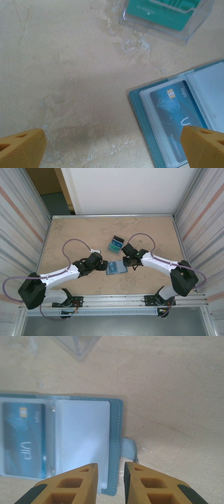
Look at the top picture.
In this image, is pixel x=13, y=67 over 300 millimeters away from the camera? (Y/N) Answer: N
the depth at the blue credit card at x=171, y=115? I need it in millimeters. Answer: 164 millimeters
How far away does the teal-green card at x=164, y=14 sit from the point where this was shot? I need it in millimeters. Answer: 187 millimeters
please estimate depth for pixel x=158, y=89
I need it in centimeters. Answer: 17.3 centimeters
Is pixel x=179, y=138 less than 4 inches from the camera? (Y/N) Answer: N
